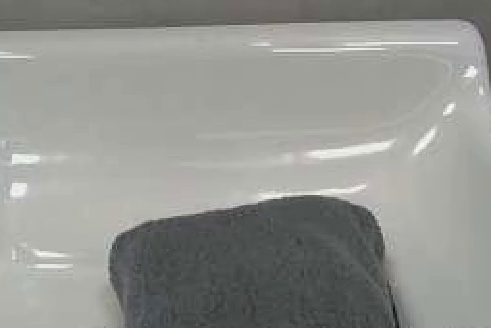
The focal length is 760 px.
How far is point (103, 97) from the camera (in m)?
0.33
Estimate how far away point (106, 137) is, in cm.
32.9
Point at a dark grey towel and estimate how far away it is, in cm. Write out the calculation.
Location: (260, 315)
Endpoints: (125, 315), (391, 304)
Apparent size = sqrt((391 - 125)^2 + (315 - 304)^2) = 266 px
Physical size: about 8.0 cm
Depth = focal length * physical size / apparent size = 760 * 8.0 / 266 = 22.9 cm
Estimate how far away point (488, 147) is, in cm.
30.2
